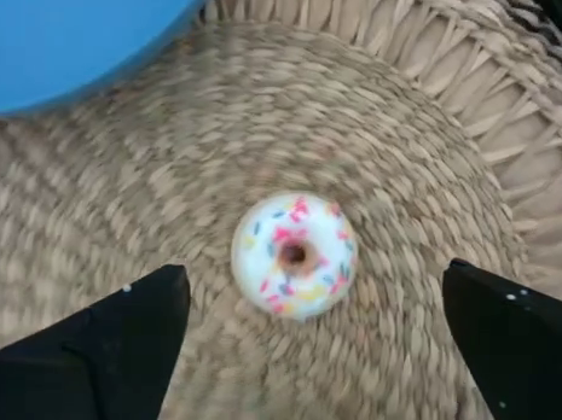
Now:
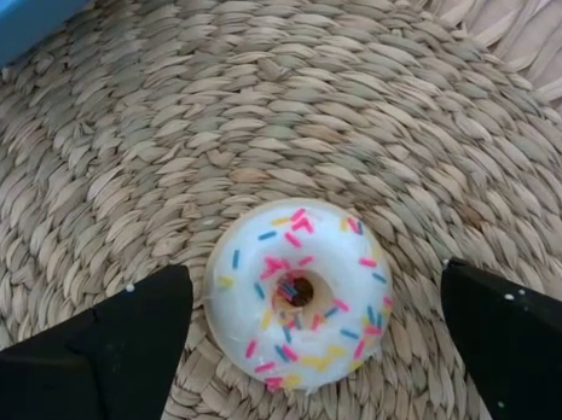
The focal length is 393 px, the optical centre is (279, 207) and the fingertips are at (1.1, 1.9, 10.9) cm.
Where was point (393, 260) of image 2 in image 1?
[360, 238]
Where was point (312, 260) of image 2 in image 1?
[306, 233]
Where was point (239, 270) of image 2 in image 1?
[260, 237]
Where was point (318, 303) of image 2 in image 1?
[308, 260]
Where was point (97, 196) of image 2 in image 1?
[155, 182]
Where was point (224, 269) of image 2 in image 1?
[247, 236]
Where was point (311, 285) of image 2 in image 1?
[304, 248]
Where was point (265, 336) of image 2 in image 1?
[273, 279]
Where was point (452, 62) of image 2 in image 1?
[409, 104]
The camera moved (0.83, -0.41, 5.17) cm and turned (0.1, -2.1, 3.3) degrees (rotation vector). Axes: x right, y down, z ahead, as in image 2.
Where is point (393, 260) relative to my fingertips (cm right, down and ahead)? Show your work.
In image 1: (360, 238)
Lens distortion: small
Corrected for the turn = (360, 238) rotated by (-0.1, 2.1, -3.3) degrees = (377, 234)
Parallax in y = 234 - 260 = -26 px
Pixels from centre = 234 - 207 = 27 px
Depth = (focal length * move down - pixels from centre * move ahead) / parallax = (393 * (-0.41) - 27 * 5.17) / (-26) = (-161.13 - 139.59) / (-26) = -300.72 / (-26) = 11.6 cm
Right of the camera = (x - centre x) * depth / focal length = (393 - 279) * 11.6 / 393 = 3.4 cm
Down from the camera = (y - centre y) * depth / focal length = (260 - 207) * 11.6 / 393 = 1.6 cm
Offset = (right, down, depth) - fingertips = (3.4, 1.6, 11.6) - (1.1, 1.9, 10.9) = (2.3, -0.3, 0.7) cm
Between the fingers? maybe
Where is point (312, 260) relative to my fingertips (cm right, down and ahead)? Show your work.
In image 1: (306, 233)
Lens distortion: small
Corrected for the turn = (306, 233) rotated by (-0.1, 2.1, -3.3) degrees = (322, 232)
Parallax in y = 232 - 260 = -28 px
Pixels from centre = 232 - 207 = 25 px
Depth = (focal length * move down - pixels from centre * move ahead) / parallax = (393 * (-0.41) - 25 * 5.17) / (-28) = (-161.13 - 129.25) / (-28) = -290.38 / (-28) = 10.4 cm
Right of the camera = (x - centre x) * depth / focal length = (312 - 279) * 10.4 / 393 = 0.9 cm
Down from the camera = (y - centre y) * depth / focal length = (260 - 207) * 10.4 / 393 = 1.4 cm
Offset = (right, down, depth) - fingertips = (0.9, 1.4, 10.4) - (1.1, 1.9, 10.9) = (-0.2, -0.5, -0.5) cm
Between the fingers? yes
